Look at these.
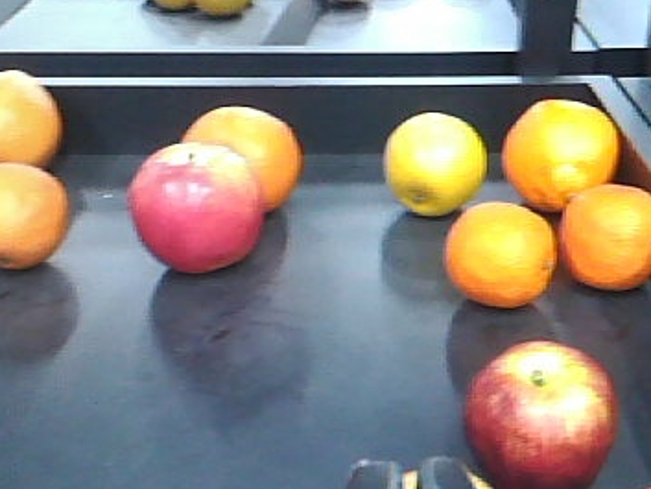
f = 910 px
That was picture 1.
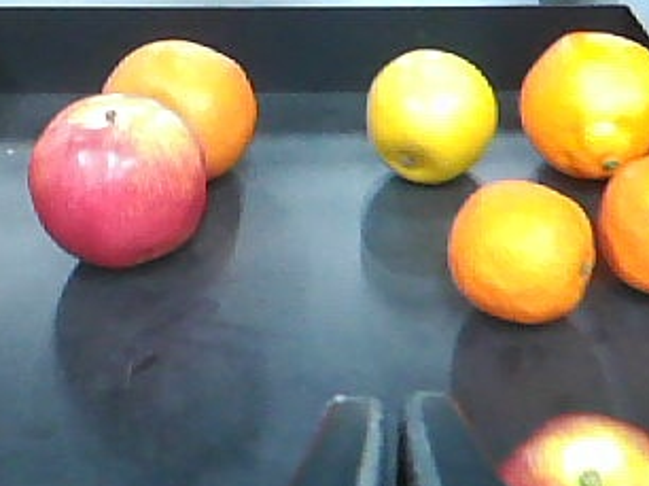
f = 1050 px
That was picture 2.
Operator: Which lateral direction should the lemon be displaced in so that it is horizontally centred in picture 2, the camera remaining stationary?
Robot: Left
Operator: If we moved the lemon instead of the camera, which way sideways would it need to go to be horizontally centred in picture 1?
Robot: Left
